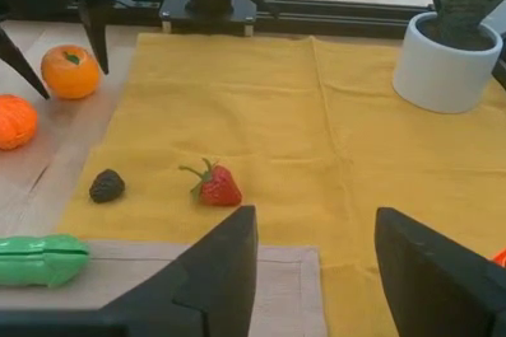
the strawberry located at [214, 185] offset from fingertips along pointing direction: 7.8 inches
the green pod located at [4, 257] z-depth: 10.1 inches
in-plane offset from the gripper axis to the green pod located at [4, 257]: left 6.9 inches and down 3.5 inches
lateral gap from the jaws to the strawberry located at [214, 185]: left 2.1 inches
the dark berry located at [107, 185] left-right offset from the gripper axis: left 5.4 inches
camera depth of the dark berry located at [107, 185]: 12.7 inches
